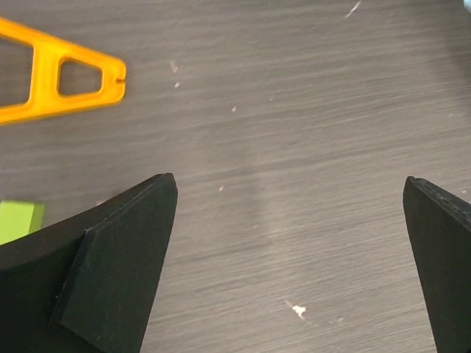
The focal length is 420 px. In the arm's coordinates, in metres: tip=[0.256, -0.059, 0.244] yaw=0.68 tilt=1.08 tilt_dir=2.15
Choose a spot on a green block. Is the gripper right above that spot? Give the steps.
Green block: at (17, 221)
Going straight down, the gripper lands at: (244, 202)
Error right in the picture ~ -0.174 m
Error up in the picture ~ -0.016 m
Picture right, in the arm's axes = (cos(yaw), sin(yaw)) = (cos(0.68), sin(0.68)) = (0.778, 0.629)
Picture up, in the arm's axes = (-sin(yaw), cos(yaw)) = (-0.629, 0.778)
Move = error right * picture right + error up * picture up = -0.174 * (0.778, 0.629) + (-0.016) * (-0.629, 0.778) = (-0.125, -0.122) m
Goal = tip + move = (0.256, -0.059) + (-0.125, -0.122) = (0.131, -0.181) m
Distance to move = sqrt((-0.125)**2 + (-0.122)**2) = 0.175 m
Lined up (within 0.02 m)? 0.175 >= 0.02, so no
